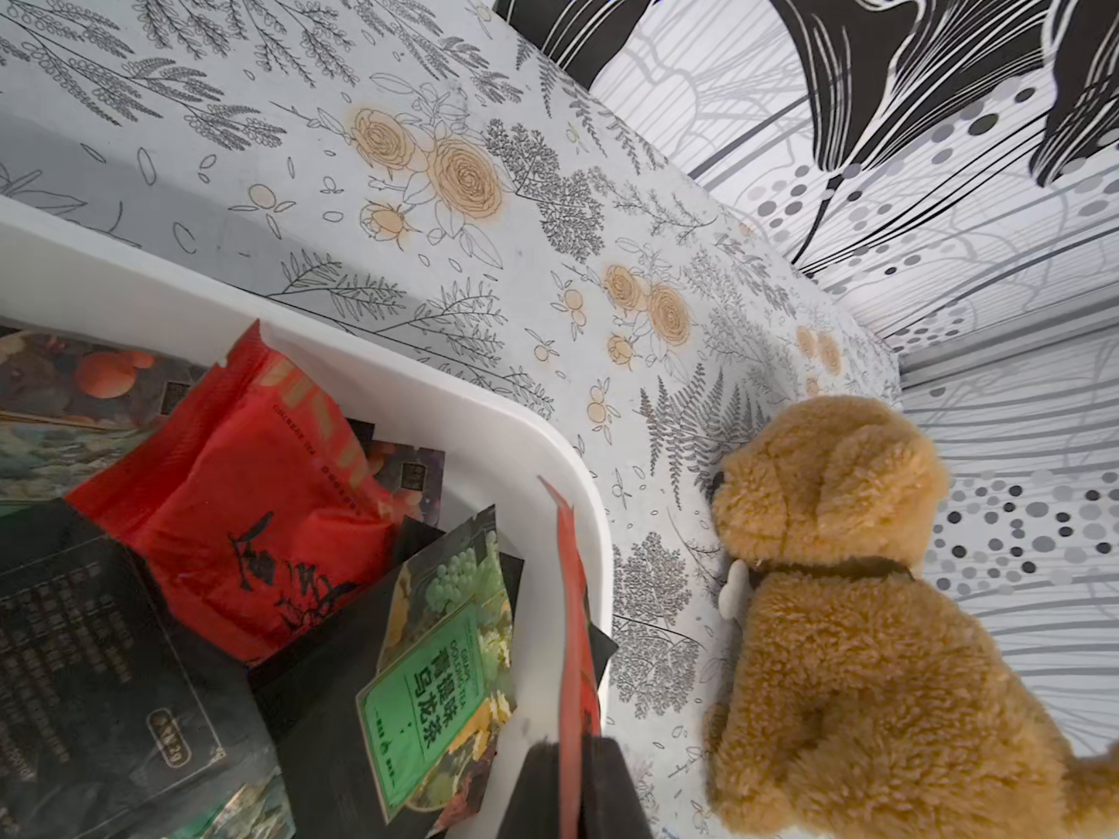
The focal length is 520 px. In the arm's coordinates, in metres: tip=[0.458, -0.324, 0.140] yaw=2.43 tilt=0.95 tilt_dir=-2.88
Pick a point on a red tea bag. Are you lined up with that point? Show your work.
Red tea bag: at (248, 504)
Spot straight below the gripper: (421, 718)
Error right in the picture ≈ -0.050 m
Error up in the picture ≈ 0.048 m
Picture right, in the arm's axes = (cos(yaw), sin(yaw)) = (cos(2.43), sin(2.43)) = (-0.757, 0.653)
Picture up, in the arm's axes = (-sin(yaw), cos(yaw)) = (-0.653, -0.757)
Move = error right × picture right + error up × picture up = -0.050 × (-0.757, 0.653) + 0.048 × (-0.653, -0.757) = (0.007, -0.069) m
New position = tip + move = (0.458, -0.324) + (0.007, -0.069) = (0.465, -0.393) m
Distance to move = √(0.007² + (-0.069)²) = 0.069 m
Lined up (within 0.02 m)? 0.069 ≥ 0.02, so no
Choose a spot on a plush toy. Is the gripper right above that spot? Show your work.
Plush toy: at (888, 742)
Spot straight below the gripper: (421, 718)
Error right in the picture ≈ 0.208 m
Error up in the picture ≈ -0.025 m
Picture right, in the arm's axes = (cos(yaw), sin(yaw)) = (cos(2.43), sin(2.43)) = (-0.757, 0.653)
Picture up, in the arm's axes = (-sin(yaw), cos(yaw)) = (-0.653, -0.757)
Move = error right × picture right + error up × picture up = 0.208 × (-0.757, 0.653) + (-0.025) × (-0.653, -0.757) = (-0.141, 0.155) m
New position = tip + move = (0.458, -0.324) + (-0.141, 0.155) = (0.317, -0.169) m
Distance to move = √((-0.141)² + 0.155²) = 0.210 m
Lined up (within 0.02 m)? 0.210 ≥ 0.02, so no
